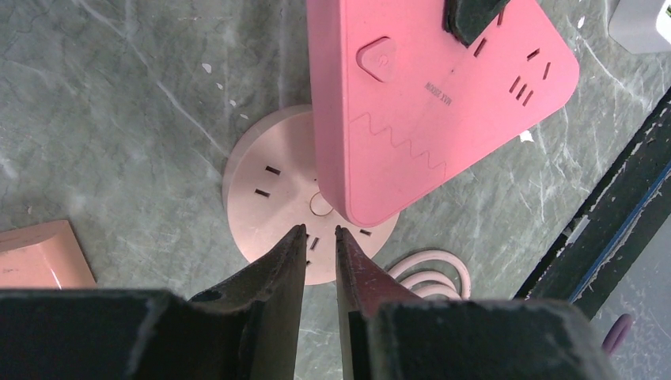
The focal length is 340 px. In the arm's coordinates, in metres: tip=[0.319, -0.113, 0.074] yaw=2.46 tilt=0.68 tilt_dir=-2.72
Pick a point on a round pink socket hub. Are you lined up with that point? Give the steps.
Round pink socket hub: pixel (273, 199)
Spot straight below the gripper: (300, 206)
Error right in the image ≈ -0.014 m
Error up in the image ≈ 0.005 m
Image right, in the arm's axes = (cos(yaw), sin(yaw)) = (cos(2.46), sin(2.46)) = (-0.777, 0.630)
Image up, in the arm's axes = (-sin(yaw), cos(yaw)) = (-0.630, -0.777)
Move = error right × image right + error up × image up = -0.014 × (-0.777, 0.630) + 0.005 × (-0.630, -0.777) = (0.008, -0.013) m
Target = tip + move = (0.319, -0.113) + (0.008, -0.013) = (0.327, -0.126) m
Length of the move = √(0.008² + (-0.013)²) = 0.015 m
Lined up (within 0.02 m)? 0.015 < 0.02, so yes
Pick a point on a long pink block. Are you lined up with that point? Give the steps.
Long pink block: pixel (425, 100)
Spot straight below the gripper: (300, 206)
Error right in the image ≈ 0.037 m
Error up in the image ≈ 0.056 m
Image right, in the arm's axes = (cos(yaw), sin(yaw)) = (cos(2.46), sin(2.46)) = (-0.777, 0.630)
Image up, in the arm's axes = (-sin(yaw), cos(yaw)) = (-0.630, -0.777)
Move = error right × image right + error up × image up = 0.037 × (-0.777, 0.630) + 0.056 × (-0.630, -0.777) = (-0.064, -0.020) m
Target = tip + move = (0.319, -0.113) + (-0.064, -0.020) = (0.255, -0.133) m
Length of the move = √((-0.064)² + (-0.020)²) = 0.067 m
Lined up (within 0.02 m)? 0.067 ≥ 0.02, so no
